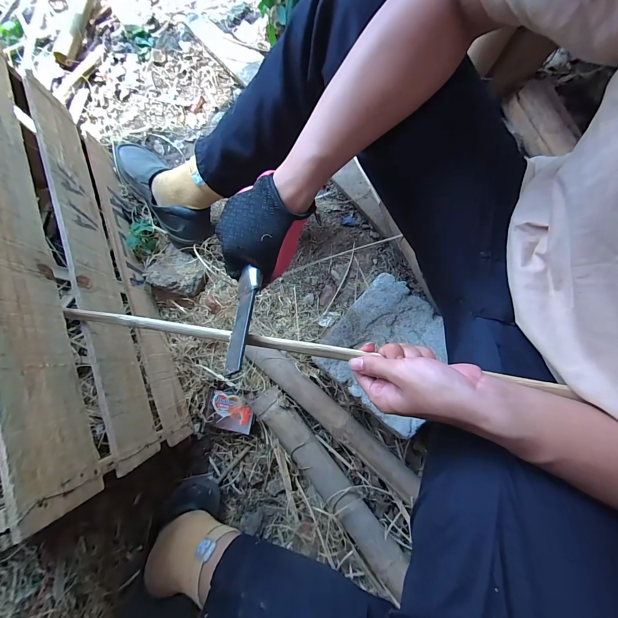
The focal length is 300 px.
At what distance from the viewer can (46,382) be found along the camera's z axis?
0.292 metres

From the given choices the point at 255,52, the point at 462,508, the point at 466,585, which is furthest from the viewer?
the point at 255,52

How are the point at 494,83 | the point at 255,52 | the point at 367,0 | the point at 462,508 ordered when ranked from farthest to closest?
the point at 255,52 → the point at 494,83 → the point at 367,0 → the point at 462,508

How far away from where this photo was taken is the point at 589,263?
0.240 m

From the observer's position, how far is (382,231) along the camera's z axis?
0.601 metres

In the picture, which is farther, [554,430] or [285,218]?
[285,218]

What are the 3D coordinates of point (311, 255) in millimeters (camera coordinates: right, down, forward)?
(7, -114, 607)

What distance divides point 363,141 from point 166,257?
44.7cm

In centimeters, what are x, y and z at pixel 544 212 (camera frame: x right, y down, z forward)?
(24.0, -10.0, 29.3)

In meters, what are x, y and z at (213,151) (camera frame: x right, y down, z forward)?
(-0.148, -0.249, 0.458)

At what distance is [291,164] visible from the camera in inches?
12.28

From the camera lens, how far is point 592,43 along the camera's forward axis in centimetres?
19.2

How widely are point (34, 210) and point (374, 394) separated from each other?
44.2cm

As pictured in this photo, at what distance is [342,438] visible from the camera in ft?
1.708

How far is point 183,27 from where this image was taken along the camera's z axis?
2.270ft

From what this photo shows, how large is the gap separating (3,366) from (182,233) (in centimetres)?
35.4

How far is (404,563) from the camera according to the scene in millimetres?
488

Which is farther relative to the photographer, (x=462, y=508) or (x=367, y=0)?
(x=367, y=0)

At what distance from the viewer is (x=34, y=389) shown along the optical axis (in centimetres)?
27.8

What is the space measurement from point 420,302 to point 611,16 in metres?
0.355

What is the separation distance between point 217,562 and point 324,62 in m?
0.622

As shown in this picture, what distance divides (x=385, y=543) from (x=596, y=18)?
25.34 inches

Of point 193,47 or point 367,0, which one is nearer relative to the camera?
point 367,0
